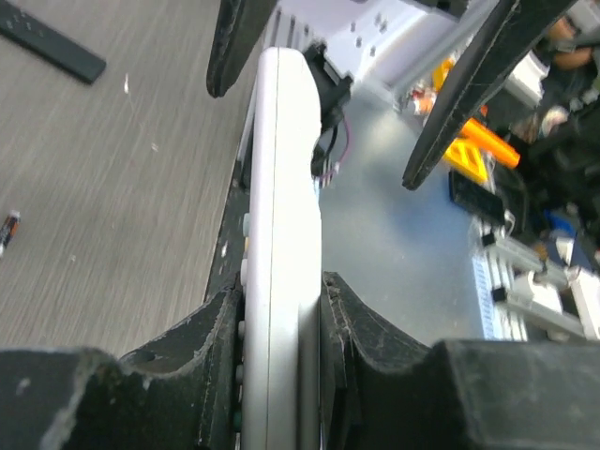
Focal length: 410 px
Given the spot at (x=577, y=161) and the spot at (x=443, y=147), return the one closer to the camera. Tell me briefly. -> The spot at (x=443, y=147) is nearer the lens.
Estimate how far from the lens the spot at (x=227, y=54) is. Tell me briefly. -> Close to 14.7 centimeters.
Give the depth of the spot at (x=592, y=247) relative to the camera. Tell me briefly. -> The depth is 326.6 centimeters.
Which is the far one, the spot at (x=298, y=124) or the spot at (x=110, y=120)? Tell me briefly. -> I think the spot at (x=110, y=120).
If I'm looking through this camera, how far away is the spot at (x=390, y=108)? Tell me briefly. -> 80.9 centimeters or so.
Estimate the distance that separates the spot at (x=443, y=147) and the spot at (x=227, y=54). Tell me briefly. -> About 8.5 centimeters, straight-line.
